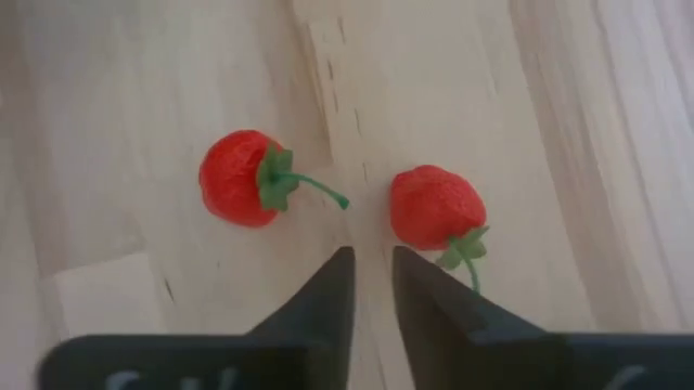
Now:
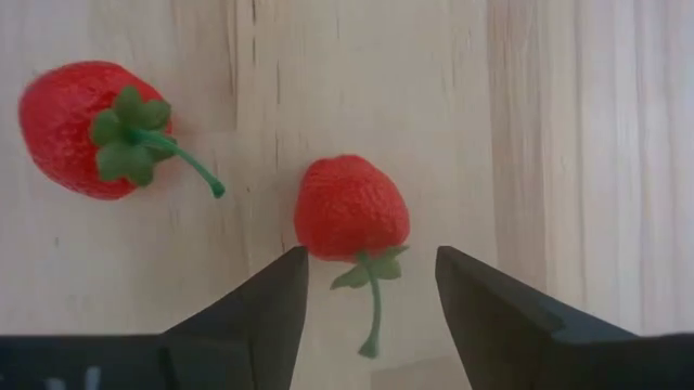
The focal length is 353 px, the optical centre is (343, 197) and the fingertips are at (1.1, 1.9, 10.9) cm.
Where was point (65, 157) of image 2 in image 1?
[233, 199]
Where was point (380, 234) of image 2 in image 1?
[463, 221]
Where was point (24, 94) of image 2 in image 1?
[204, 162]
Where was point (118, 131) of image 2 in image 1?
[267, 175]
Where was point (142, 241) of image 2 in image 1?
[278, 257]
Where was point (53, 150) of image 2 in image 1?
[228, 195]
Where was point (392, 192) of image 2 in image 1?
[466, 187]
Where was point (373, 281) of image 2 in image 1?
[468, 261]
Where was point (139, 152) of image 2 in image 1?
[279, 187]
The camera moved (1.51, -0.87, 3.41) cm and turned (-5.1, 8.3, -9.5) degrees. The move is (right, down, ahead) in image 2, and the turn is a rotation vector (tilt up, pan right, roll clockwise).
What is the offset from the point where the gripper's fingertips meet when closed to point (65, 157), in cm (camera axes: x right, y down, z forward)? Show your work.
In image 1: (233, 199)
Lens distortion: small
Corrected for the turn = (233, 199) rotated by (5.1, -8.3, 9.5) degrees = (177, 143)
Shift in x = 177 - 65 = 112 px
Pixels from centre = 177 - 343 = -166 px
Depth = (focal length × move right - pixels from centre × move ahead) / shift = (353 × 1.51 - (-166) × 3.41) / 112 = (533.03 - (-566.06)) / 112 = 1099.09 / 112 = 9.8 cm
Right of the camera ≈ -7.9 cm
Down from the camera ≈ -1.1 cm
Offset = (right, down, depth) - fingertips = (-7.9, -1.1, 9.8) - (1.1, 1.9, 10.9) = (-9.0, -3.0, -1.1) cm
Would closing now pinch that exact spot? no
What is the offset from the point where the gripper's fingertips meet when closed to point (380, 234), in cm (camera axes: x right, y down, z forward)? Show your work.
In image 1: (463, 221)
Lens distortion: small
Corrected for the turn = (463, 221) rotated by (5.1, -8.3, 9.5) degrees = (405, 204)
Shift in y = 204 - 234 = -30 px
Pixels from centre = 204 - 197 = 7 px
Depth = (focal length × move down - pixels from centre × move ahead) / shift = (353 × (-0.87) - 7 × 3.41) / (-30) = (-307.11 - 23.87) / (-30) = -330.98 / (-30) = 11.0 cm
Right of the camera = (x - centre x) × depth / focal length = (380 - 343) × 11.0 / 353 = 1.2 cm
Down from the camera = (y - centre y) × depth / focal length = (234 - 197) × 11.0 / 353 = 1.2 cm
Offset = (right, down, depth) - fingertips = (1.2, 1.2, 11.0) - (1.1, 1.9, 10.9) = (0.1, -0.7, 0.1) cm
Would closing now pinch that exact spot? yes
